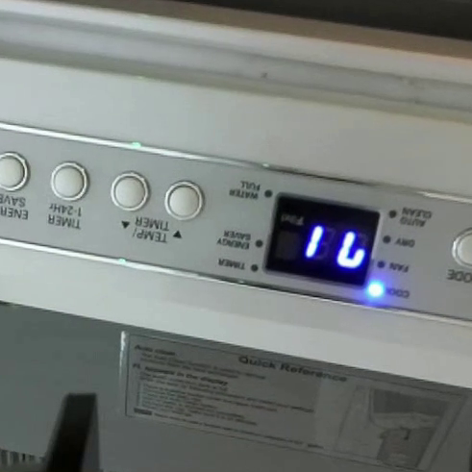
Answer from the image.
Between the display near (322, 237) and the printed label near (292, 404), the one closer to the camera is the display.
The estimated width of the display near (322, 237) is 0.039 m.
